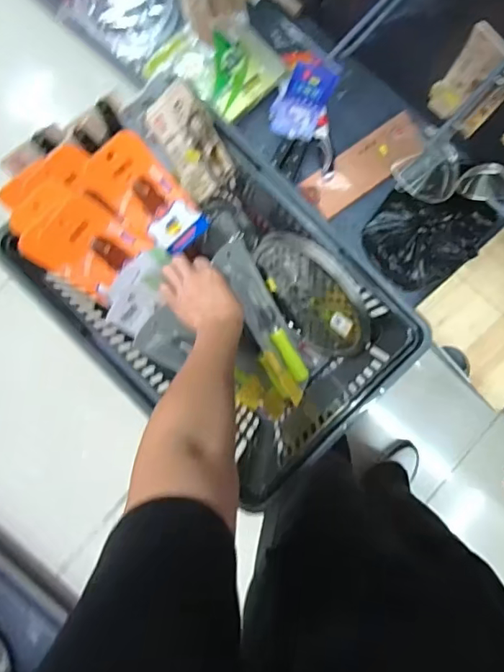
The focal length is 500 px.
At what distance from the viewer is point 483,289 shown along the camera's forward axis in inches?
47.66

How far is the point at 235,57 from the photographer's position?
1194 mm

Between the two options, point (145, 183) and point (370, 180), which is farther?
point (370, 180)

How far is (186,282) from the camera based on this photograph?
26.67 inches

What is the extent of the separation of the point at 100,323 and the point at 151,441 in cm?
31.9

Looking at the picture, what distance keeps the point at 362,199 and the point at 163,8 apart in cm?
72.7

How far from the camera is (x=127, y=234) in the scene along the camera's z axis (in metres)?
0.683

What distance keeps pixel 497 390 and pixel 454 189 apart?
61.2 centimetres

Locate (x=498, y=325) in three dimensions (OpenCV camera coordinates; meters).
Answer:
(0.630, -0.029, 1.221)

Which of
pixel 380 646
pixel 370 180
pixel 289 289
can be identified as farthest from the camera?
pixel 370 180

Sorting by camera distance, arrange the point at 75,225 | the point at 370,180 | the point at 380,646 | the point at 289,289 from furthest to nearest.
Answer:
the point at 370,180
the point at 289,289
the point at 75,225
the point at 380,646

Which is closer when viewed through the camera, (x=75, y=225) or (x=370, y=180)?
(x=75, y=225)

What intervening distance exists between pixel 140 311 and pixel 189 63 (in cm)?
81.0

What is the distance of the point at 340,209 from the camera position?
48.19 inches

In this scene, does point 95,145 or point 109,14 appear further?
point 109,14

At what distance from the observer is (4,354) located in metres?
1.951

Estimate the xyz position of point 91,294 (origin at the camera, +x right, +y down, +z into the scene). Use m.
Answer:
(-0.213, -0.061, 0.715)

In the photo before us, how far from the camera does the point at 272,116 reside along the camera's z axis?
123.2 centimetres

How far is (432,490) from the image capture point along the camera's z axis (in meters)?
1.513

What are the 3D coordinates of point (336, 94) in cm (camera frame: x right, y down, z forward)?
(22.1, -63.3, 124.7)

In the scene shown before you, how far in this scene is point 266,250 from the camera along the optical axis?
0.798m

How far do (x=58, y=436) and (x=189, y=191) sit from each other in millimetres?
1679

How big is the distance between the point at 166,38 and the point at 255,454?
110.0cm
